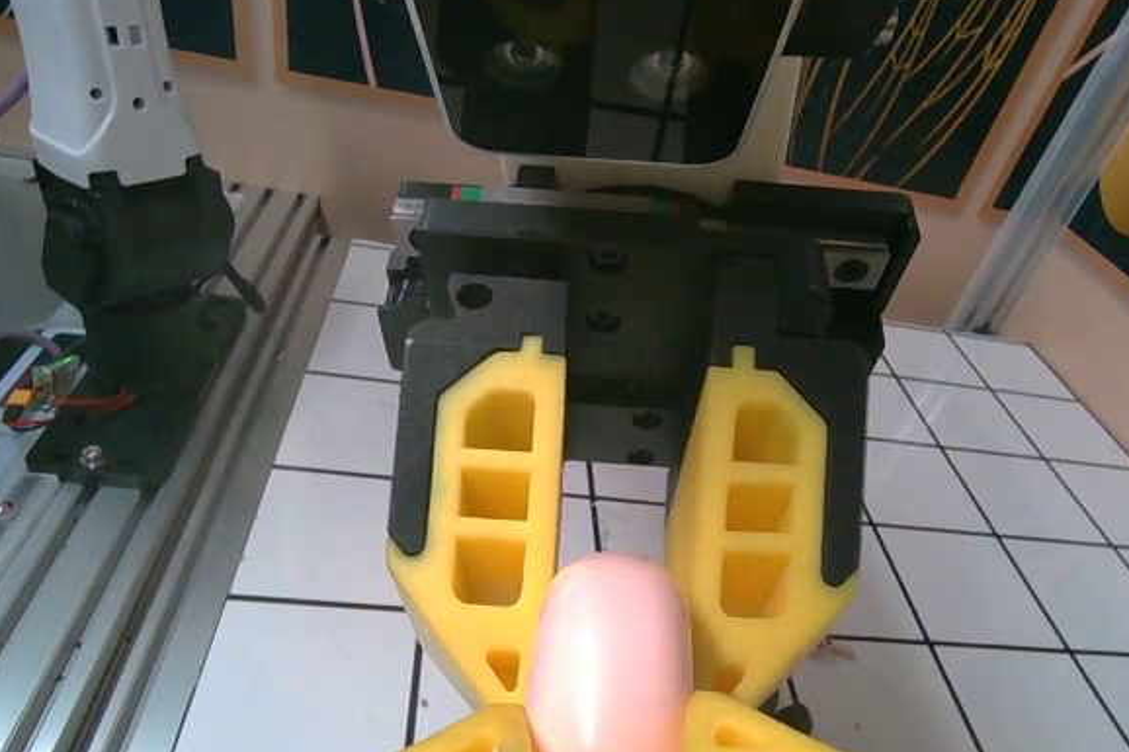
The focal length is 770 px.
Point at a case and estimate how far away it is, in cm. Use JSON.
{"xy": [610, 713], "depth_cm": 8.3}
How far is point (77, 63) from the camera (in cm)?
34.1
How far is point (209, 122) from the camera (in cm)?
69.1
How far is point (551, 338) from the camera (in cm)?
12.7
